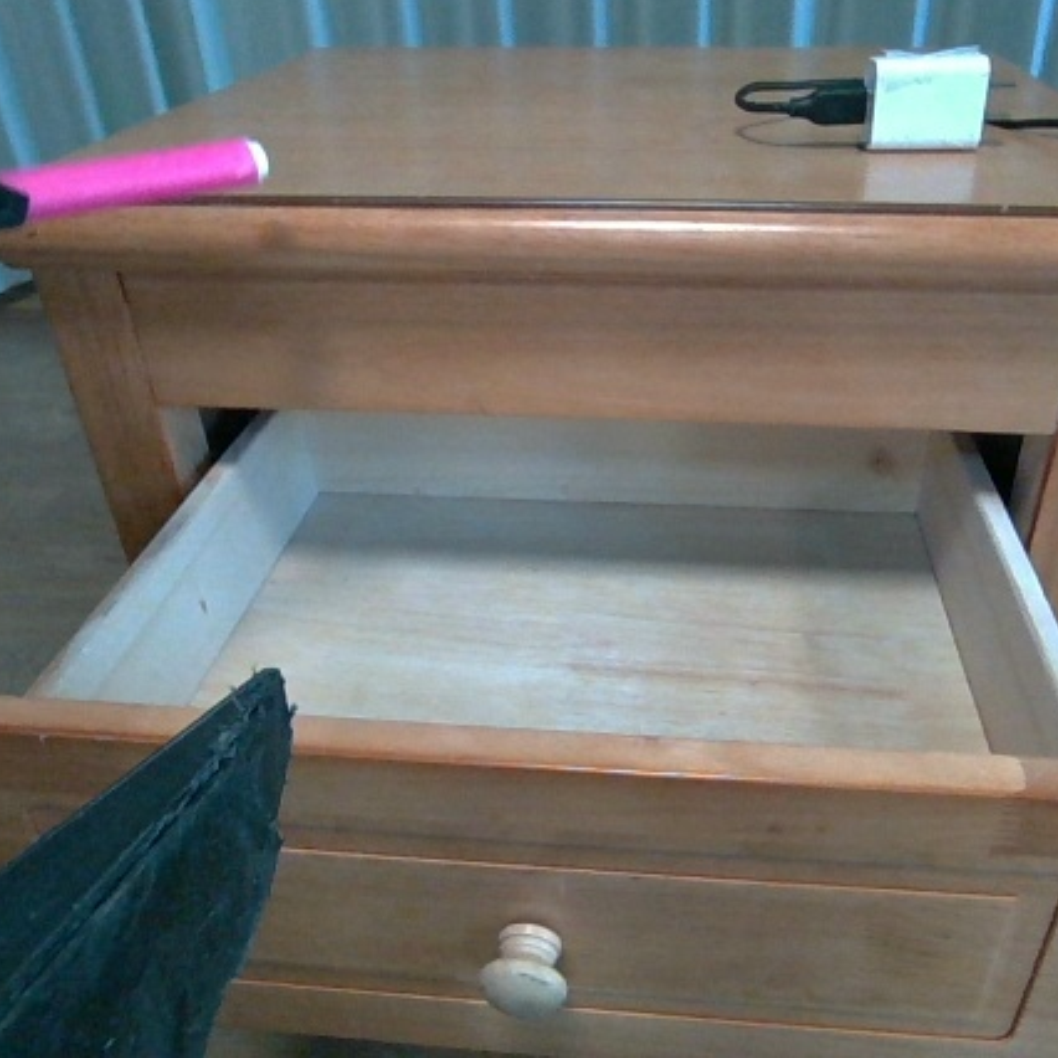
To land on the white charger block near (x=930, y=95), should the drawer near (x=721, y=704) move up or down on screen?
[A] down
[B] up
[B] up
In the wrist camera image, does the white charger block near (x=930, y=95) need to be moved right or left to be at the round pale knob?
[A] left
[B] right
[A] left
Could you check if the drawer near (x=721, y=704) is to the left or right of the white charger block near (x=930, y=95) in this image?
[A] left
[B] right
[A] left
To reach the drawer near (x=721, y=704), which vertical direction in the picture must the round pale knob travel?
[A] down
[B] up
[B] up
